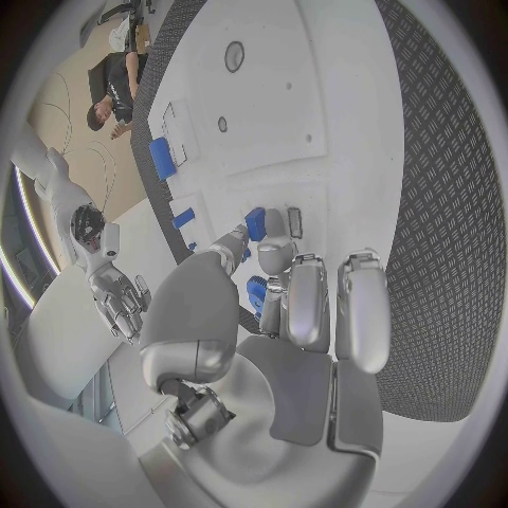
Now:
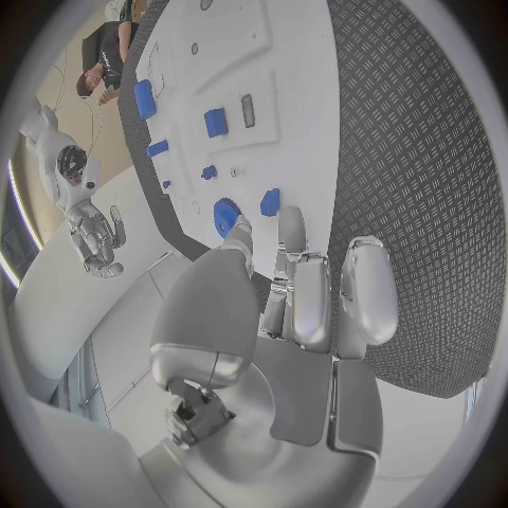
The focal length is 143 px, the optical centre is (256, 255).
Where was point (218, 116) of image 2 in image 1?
[260, 220]
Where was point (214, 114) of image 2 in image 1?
[257, 219]
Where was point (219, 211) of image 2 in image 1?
[251, 288]
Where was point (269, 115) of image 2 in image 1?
[319, 235]
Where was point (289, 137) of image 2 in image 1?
[336, 254]
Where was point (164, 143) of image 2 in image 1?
[189, 212]
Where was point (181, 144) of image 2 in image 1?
[209, 216]
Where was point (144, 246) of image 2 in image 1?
[161, 274]
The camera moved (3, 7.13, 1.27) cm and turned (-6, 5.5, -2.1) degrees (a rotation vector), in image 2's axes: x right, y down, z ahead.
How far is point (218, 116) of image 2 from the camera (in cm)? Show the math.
In image 1: (260, 220)
Lens distortion: too large to triangulate
Depth by eye: about 11.5 cm
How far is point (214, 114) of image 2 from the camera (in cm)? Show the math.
In image 1: (257, 219)
Lens distortion: too large to triangulate
Depth by eye: about 11.1 cm
